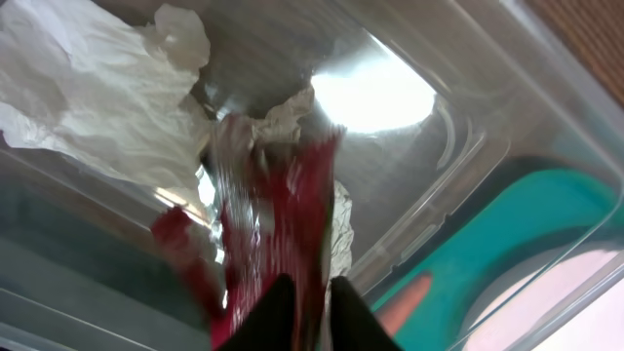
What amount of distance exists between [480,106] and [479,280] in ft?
0.444

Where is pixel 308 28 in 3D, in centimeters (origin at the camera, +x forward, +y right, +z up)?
(16.8, -0.2, 7.9)

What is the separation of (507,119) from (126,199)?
246 mm

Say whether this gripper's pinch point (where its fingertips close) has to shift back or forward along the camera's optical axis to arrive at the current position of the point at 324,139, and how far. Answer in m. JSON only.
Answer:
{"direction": "forward", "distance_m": 0.098}

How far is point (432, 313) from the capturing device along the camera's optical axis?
0.254 metres

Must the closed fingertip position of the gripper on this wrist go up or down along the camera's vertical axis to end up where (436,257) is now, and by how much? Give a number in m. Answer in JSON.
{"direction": "down", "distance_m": 0.026}

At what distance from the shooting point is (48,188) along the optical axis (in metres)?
0.200

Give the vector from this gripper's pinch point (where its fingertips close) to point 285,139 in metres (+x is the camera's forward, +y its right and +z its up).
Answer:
(0.089, -0.015, 0.055)

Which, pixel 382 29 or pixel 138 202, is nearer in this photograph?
pixel 382 29

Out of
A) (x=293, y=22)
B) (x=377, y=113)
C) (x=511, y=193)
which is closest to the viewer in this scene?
(x=293, y=22)

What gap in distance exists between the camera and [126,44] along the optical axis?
145 millimetres

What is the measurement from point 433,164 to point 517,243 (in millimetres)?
95

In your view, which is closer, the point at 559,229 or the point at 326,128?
the point at 326,128

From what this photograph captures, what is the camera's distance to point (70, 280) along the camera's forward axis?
0.752ft

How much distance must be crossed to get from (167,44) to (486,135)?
18.6cm

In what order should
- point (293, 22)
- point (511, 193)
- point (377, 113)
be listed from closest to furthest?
point (293, 22) < point (377, 113) < point (511, 193)

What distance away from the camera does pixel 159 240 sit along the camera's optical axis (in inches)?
8.47

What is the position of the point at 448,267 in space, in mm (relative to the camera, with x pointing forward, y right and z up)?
(235, 101, -68)

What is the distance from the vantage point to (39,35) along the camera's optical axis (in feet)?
0.488

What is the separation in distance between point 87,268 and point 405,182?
23.2 cm

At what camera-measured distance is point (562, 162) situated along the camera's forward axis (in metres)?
0.204

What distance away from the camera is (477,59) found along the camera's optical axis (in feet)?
0.583

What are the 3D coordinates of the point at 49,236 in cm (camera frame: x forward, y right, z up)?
(21.6, -18.2, -4.1)

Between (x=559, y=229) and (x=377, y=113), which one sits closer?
(x=377, y=113)

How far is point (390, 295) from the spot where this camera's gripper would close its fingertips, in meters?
0.172

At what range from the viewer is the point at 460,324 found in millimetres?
260

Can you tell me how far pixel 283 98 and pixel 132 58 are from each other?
0.077m
